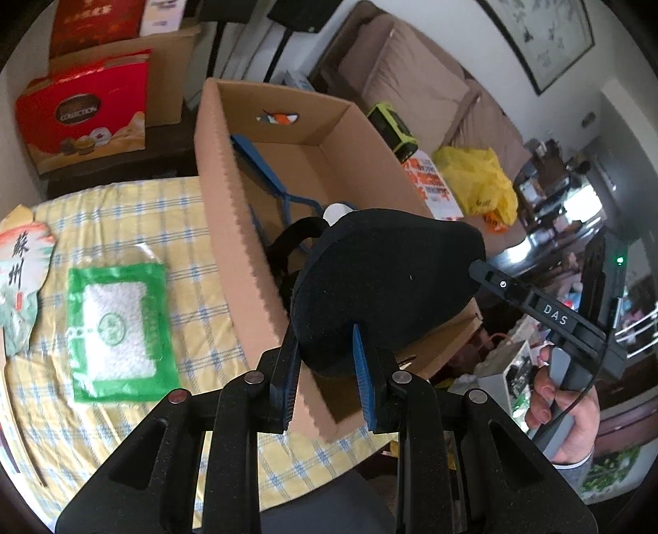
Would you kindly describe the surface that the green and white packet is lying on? It is lying on a yellow cloth with a blue and white checked pattern.
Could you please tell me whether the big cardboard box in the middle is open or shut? The big cardboard box is open at the top.
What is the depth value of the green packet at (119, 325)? 17.3 centimeters
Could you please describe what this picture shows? A black two-fingered gripper holds a dark cap over a cardboard box beside a checked cloth with packets on it, while a hand grips another black device on the right and a sofa and household clutter fill the background.
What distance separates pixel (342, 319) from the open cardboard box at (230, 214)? 11.7 centimeters
